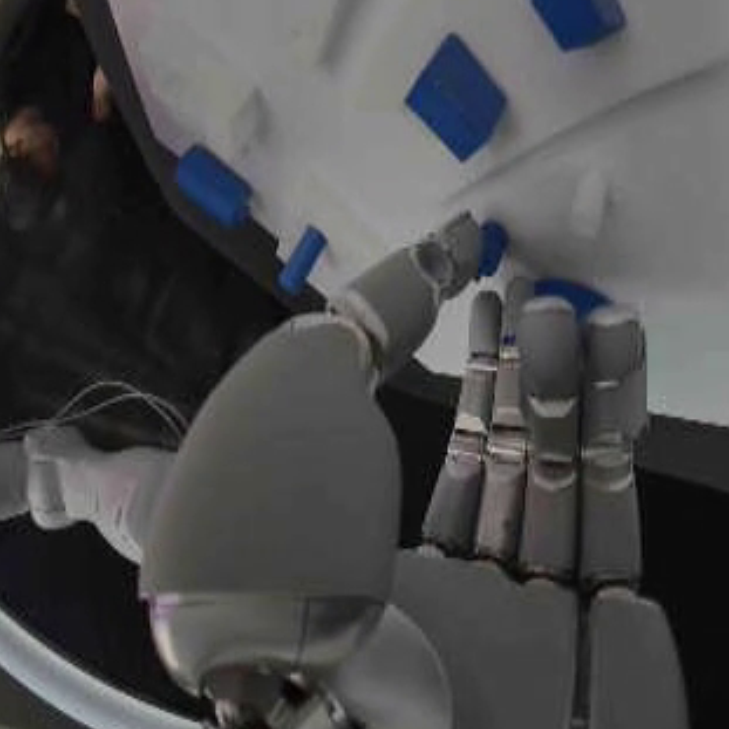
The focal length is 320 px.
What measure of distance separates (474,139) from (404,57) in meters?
0.034

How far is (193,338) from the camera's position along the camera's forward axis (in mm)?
724

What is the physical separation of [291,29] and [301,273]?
121 mm

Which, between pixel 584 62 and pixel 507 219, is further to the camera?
pixel 507 219

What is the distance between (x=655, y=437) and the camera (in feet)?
0.594

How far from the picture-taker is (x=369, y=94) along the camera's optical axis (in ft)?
0.321

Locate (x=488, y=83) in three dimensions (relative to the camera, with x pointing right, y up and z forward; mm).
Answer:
(31, 60, 67)

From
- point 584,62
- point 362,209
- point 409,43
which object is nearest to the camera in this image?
point 584,62

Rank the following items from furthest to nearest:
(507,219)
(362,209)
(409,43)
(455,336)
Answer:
(455,336) → (362,209) → (507,219) → (409,43)

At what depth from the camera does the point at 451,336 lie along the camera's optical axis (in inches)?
10.28

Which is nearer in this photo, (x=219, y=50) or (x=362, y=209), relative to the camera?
(x=219, y=50)

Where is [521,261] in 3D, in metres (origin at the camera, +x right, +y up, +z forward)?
(0.072, 0.039, 0.132)

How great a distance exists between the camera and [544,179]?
90 millimetres

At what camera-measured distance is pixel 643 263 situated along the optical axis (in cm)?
8.5

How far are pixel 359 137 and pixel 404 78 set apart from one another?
4.6 cm

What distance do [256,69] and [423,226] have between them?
0.343 feet

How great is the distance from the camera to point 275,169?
198mm

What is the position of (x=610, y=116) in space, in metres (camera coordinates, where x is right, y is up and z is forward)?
(0.064, 0.055, 0.058)

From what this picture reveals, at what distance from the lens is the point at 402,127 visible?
0.105 metres

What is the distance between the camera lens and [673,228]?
6.6cm

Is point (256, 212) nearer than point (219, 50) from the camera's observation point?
No

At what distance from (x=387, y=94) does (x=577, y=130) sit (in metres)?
0.062

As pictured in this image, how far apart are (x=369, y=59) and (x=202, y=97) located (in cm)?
10.9
